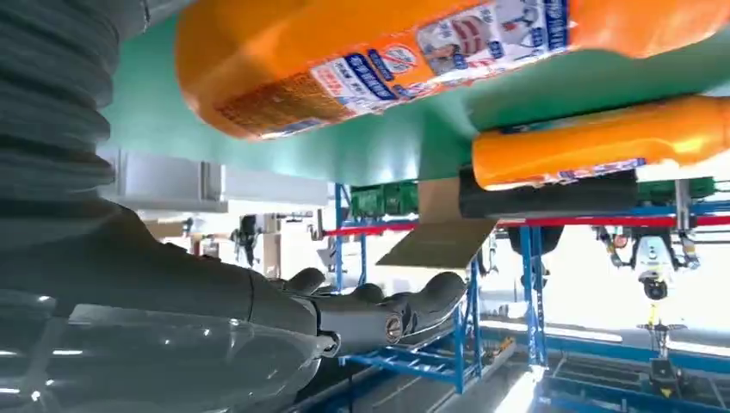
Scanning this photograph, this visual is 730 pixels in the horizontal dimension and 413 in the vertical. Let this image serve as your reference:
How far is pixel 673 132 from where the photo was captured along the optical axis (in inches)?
13.95

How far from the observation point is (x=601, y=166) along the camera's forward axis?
0.407 m

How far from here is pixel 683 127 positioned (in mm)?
352

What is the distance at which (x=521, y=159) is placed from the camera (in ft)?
1.429

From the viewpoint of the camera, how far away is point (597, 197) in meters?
0.578

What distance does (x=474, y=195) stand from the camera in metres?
0.698
